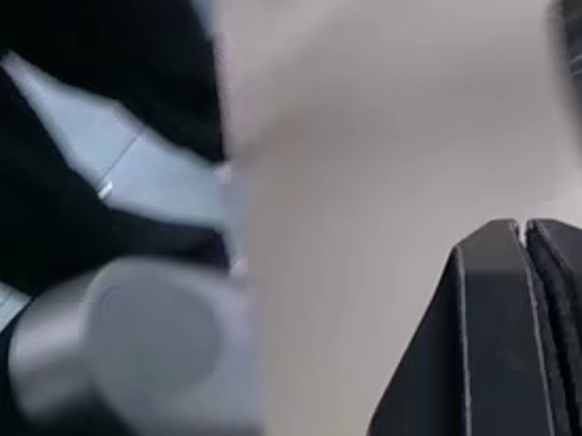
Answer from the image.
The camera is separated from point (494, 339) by 6.7 cm.
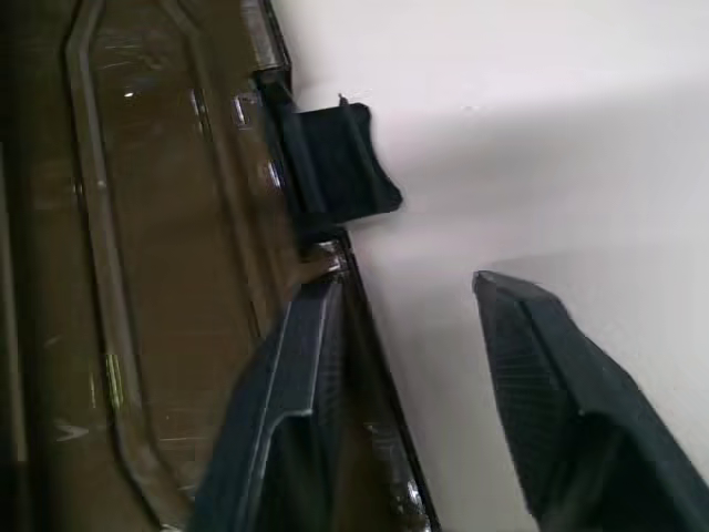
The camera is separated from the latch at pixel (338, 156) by 11.4 cm.
